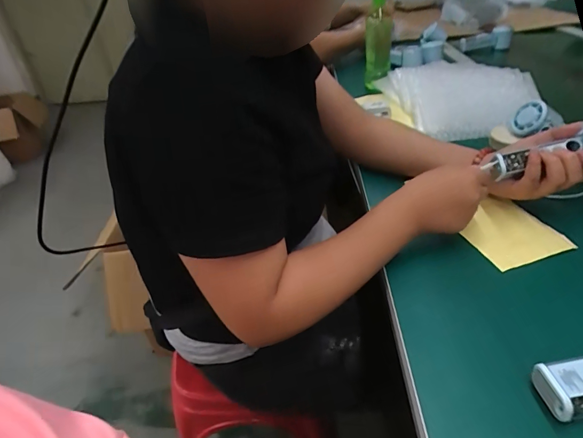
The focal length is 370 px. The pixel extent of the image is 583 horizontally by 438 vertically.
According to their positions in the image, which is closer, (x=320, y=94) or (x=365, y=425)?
(x=320, y=94)

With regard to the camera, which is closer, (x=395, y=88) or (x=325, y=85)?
(x=325, y=85)

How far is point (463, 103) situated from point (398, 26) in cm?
72.2

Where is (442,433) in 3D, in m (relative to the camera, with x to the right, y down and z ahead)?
(0.121, 0.173, 0.297)

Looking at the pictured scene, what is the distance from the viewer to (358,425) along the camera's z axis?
2.729 ft

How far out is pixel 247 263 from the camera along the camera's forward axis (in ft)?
1.16

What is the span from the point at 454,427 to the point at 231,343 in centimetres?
27.5

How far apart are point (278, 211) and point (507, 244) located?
0.28 meters

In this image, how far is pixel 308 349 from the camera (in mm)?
512

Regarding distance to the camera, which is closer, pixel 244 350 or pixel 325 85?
pixel 244 350

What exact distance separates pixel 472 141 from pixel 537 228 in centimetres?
26.8

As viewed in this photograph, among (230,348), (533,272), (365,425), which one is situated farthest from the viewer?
(365,425)

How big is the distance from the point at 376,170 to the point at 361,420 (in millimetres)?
566

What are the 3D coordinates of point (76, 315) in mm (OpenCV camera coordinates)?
(-847, 382, 1455)

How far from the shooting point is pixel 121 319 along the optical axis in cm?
102.0

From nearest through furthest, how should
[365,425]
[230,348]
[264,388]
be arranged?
[230,348], [264,388], [365,425]

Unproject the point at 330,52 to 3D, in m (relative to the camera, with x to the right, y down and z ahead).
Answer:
(0.113, -0.487, 1.081)

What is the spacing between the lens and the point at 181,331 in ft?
1.65

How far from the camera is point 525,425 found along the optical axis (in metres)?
0.29

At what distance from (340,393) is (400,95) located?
61.2 cm

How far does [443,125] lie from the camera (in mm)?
699

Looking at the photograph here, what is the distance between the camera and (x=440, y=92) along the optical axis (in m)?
0.73

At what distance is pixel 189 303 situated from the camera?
51.1 cm
